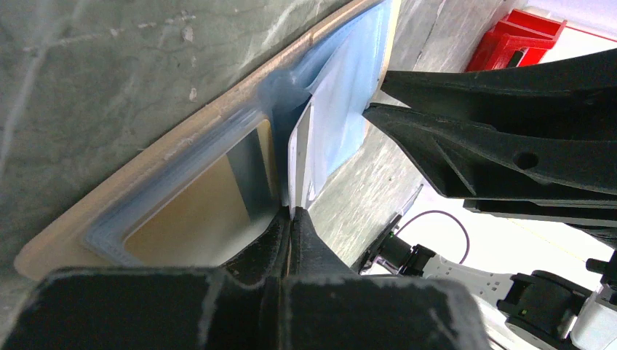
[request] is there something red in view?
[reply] yes, near the top right
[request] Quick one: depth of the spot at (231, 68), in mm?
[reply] 91
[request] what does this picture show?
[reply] a close-up from a robot's wrist of dark gripper fingers at a thin pale piece over a flat tan and blue item on a grey surface, with part of a robot arm in the background.
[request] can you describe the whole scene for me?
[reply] the view is tilted, with dark gripper fingers at the bottom meeting a thin, pale upright piece on a flat item with a tan border and blue areas. it all sits on a worn grey surface. large black parts come in from the right, with something red near the top right and a white and black robot arm at the lower right.
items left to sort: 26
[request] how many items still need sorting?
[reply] 26 items
